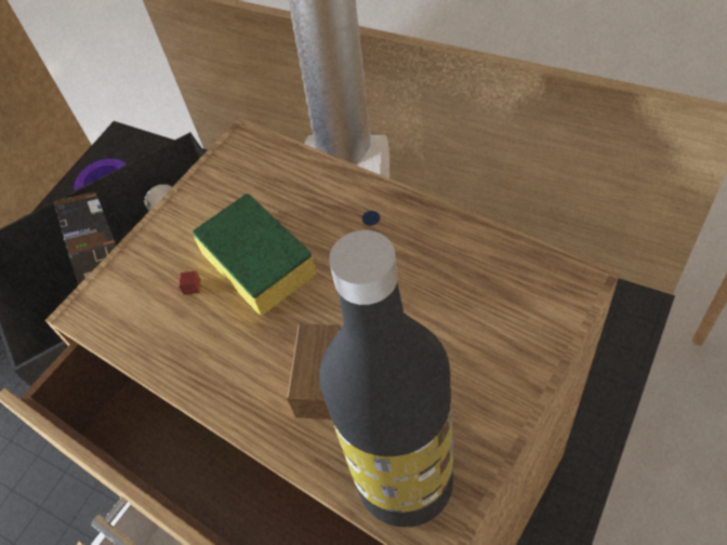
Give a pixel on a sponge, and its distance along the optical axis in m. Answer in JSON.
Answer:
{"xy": [255, 253], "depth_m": 0.675}

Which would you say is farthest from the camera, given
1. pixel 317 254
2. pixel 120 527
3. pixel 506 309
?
pixel 120 527

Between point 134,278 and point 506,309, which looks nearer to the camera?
point 506,309

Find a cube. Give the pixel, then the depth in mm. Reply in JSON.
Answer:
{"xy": [189, 282], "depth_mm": 689}

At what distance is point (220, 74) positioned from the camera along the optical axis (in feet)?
5.249

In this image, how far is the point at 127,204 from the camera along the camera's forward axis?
119.4 centimetres

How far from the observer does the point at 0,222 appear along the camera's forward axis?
1532 millimetres

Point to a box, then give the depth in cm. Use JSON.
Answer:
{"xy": [84, 233], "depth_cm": 102.1}

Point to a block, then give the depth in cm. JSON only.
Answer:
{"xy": [308, 371], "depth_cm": 59.4}

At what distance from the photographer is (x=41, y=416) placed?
0.653 m

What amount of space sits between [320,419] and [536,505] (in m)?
0.497

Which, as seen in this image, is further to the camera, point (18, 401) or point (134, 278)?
point (134, 278)

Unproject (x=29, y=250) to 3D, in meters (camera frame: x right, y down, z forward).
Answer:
(-0.536, -0.036, 1.149)

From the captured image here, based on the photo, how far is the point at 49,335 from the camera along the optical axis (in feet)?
4.058

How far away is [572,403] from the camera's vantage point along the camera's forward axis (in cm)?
81.3

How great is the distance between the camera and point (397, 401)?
0.393m

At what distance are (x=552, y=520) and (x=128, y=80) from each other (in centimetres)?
236.8

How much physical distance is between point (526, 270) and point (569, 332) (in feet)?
0.236

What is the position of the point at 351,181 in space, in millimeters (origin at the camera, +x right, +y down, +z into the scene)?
(-13, -95, 760)

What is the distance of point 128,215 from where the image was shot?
3.975 feet

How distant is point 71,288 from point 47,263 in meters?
0.082
